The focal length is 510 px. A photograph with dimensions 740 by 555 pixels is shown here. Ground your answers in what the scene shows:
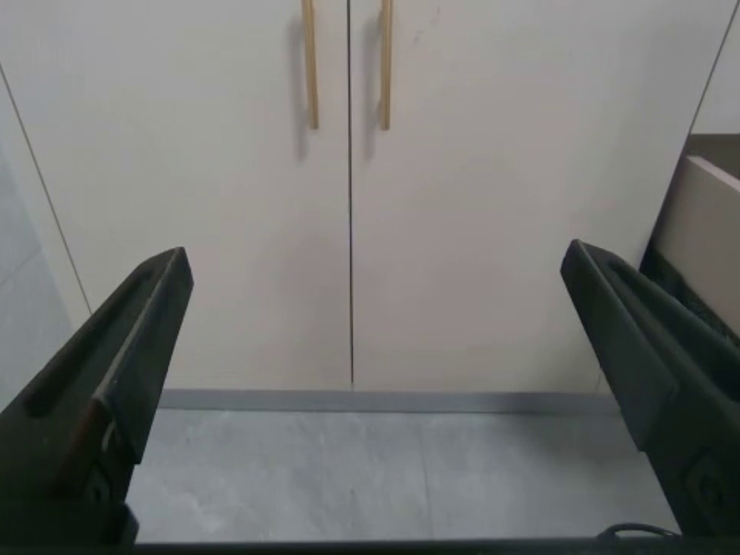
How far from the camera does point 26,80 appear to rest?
1.873 feet

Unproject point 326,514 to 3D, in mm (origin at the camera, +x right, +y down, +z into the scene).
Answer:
(-75, 405, 849)

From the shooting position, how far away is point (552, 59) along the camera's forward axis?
1.868 feet

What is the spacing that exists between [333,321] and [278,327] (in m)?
0.09

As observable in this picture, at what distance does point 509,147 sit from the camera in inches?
24.73

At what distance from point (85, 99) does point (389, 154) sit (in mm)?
374

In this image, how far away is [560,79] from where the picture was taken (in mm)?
582

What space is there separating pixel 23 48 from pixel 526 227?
0.65 metres

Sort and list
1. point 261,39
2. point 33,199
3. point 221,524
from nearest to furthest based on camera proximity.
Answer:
point 261,39
point 33,199
point 221,524

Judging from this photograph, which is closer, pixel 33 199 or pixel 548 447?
pixel 33 199

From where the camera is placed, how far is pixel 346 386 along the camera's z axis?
884mm

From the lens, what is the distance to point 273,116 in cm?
60.1

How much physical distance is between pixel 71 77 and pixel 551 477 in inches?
37.75

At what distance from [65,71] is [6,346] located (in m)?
0.36

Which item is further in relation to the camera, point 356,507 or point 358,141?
point 356,507

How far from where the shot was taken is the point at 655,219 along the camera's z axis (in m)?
0.69

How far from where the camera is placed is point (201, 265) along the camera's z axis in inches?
28.48

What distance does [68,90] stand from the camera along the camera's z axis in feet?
1.90

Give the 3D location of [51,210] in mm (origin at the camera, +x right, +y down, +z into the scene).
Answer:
(-442, -93, 671)

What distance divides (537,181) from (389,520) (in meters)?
0.60

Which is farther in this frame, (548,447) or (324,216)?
(548,447)

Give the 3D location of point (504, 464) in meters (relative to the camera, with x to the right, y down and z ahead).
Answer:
(0.245, 0.341, 0.921)

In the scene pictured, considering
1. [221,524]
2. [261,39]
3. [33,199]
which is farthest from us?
[221,524]
